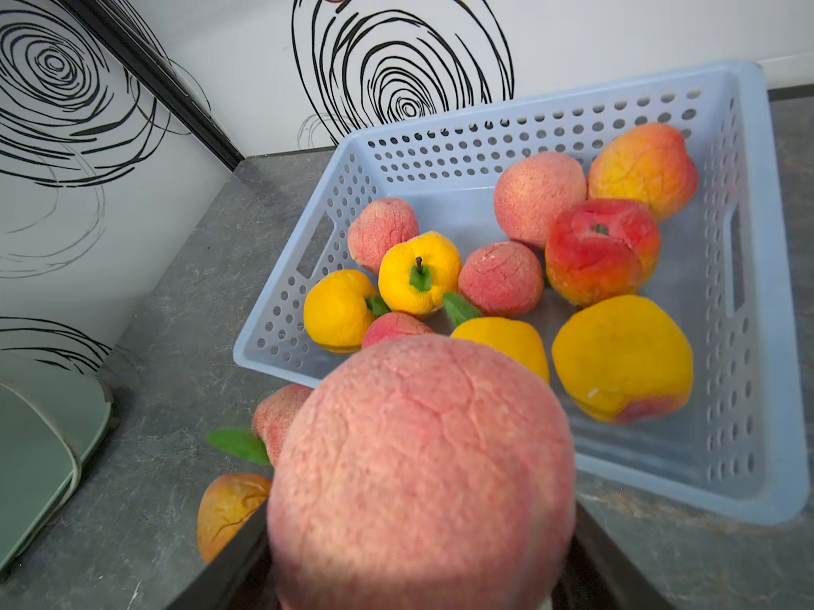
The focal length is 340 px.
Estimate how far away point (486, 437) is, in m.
0.063
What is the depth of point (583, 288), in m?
0.224
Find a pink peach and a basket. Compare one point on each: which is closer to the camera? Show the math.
Pink peach: at (502, 282), depth ≈ 24.0 cm
Basket: at (719, 456), depth ≈ 17.0 cm
Comparison: 17.0 < 24.0
Closer: basket
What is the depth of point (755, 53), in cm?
30.1
